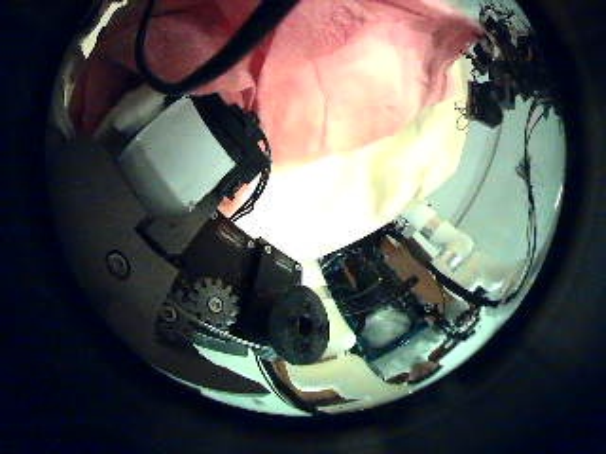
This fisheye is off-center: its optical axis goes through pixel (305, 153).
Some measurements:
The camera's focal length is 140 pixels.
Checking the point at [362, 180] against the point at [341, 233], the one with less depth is the point at [362, 180].
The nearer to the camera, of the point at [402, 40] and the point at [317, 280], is the point at [402, 40].
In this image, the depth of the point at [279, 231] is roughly 25.3 cm.
